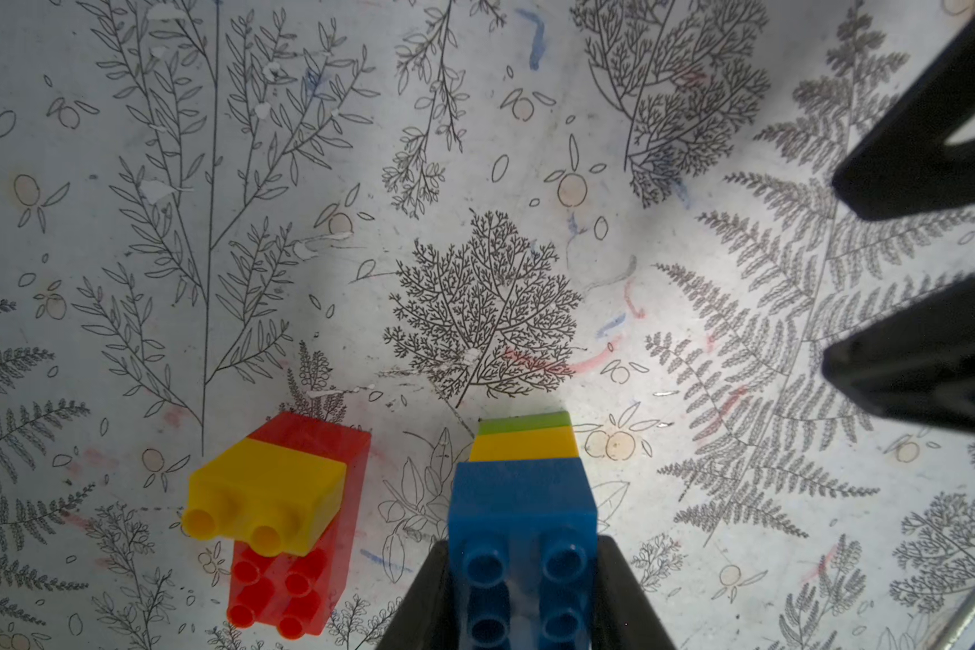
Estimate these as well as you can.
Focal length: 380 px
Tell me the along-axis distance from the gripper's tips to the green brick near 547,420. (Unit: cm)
about 3.9cm
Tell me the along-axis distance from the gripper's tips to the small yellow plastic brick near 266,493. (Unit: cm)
about 0.7cm
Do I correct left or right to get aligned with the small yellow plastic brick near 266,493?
left
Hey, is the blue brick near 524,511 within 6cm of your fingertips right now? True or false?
true
